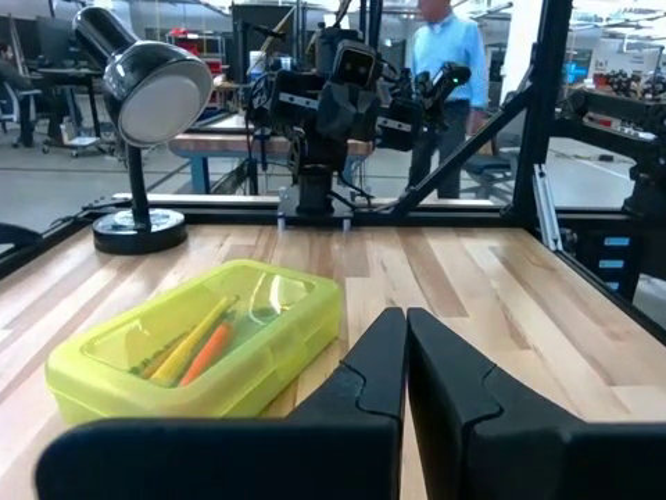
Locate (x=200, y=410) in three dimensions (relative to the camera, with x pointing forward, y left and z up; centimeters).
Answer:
(28.6, 8.2, -10.0)

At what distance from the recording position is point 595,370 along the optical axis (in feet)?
1.242

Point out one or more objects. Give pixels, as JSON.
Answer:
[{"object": "person", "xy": [447, 57]}]

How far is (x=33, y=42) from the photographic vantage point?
4296 mm

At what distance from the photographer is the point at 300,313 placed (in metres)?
0.386

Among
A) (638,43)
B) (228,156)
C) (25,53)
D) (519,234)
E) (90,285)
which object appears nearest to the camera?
(90,285)

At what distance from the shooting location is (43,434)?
0.330 meters

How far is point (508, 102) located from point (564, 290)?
1.132 feet

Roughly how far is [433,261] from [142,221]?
430 mm

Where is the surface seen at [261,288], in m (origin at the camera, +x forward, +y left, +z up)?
(0.482, 0.074, -0.040)

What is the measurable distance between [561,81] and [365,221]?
15.39 inches

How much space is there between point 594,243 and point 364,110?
1.811 feet

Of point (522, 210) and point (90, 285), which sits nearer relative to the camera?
point (90, 285)

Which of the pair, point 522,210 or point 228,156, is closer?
point 522,210

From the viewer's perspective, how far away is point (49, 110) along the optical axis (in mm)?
4511

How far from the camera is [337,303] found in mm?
438

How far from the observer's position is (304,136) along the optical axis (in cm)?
68.7

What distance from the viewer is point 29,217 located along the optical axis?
3.031 meters
